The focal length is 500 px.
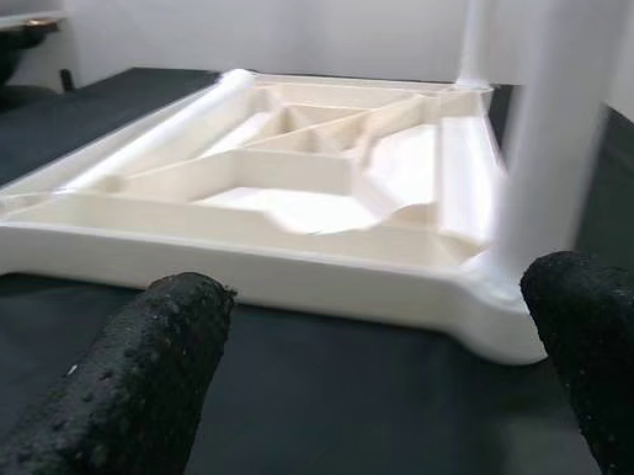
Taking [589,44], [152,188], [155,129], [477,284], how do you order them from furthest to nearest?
[155,129]
[152,188]
[477,284]
[589,44]

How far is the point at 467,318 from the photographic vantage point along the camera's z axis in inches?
9.48

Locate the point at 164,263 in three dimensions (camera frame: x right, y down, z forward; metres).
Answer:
(-0.083, 0.015, 0.280)

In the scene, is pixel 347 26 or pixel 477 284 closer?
pixel 477 284

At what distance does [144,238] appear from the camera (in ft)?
0.918

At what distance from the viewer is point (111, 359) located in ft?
0.221

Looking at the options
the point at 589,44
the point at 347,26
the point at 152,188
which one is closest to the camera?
the point at 589,44

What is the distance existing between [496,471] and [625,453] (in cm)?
14.9

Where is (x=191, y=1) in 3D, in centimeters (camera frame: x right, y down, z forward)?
(-21.5, -40.6, 88.8)

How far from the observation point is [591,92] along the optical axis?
0.189m

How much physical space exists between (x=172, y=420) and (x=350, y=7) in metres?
0.883

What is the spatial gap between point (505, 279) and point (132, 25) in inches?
35.26

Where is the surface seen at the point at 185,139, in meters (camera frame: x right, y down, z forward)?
(-0.120, -0.089, 0.471)

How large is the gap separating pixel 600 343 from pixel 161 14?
3.196 feet

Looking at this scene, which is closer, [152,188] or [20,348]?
[20,348]

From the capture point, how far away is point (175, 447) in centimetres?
7.6

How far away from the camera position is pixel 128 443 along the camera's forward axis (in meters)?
0.063

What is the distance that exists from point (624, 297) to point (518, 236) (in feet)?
0.503

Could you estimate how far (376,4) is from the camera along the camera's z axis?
84.2 centimetres

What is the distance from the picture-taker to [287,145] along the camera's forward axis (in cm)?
46.2

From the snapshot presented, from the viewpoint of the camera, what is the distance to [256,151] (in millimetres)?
422

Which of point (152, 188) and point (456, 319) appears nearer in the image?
point (456, 319)

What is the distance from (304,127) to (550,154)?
0.339 meters
